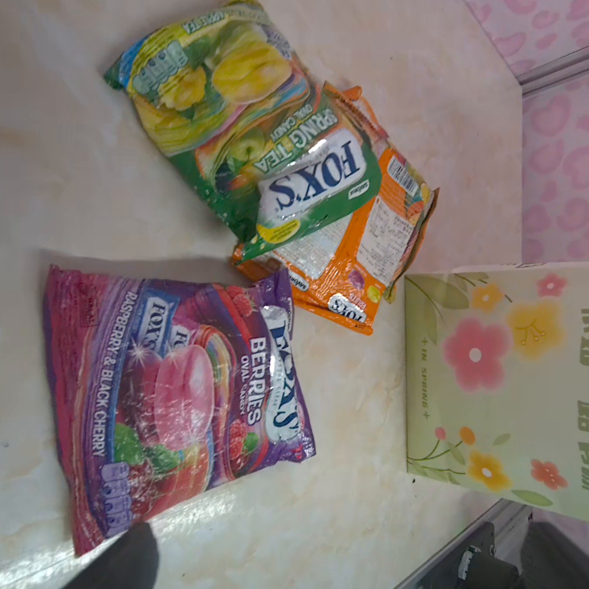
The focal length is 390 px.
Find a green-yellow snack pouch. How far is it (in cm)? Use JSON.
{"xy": [238, 114], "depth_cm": 23.5}
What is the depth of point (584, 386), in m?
0.283
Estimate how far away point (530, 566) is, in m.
0.091
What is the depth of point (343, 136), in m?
0.264
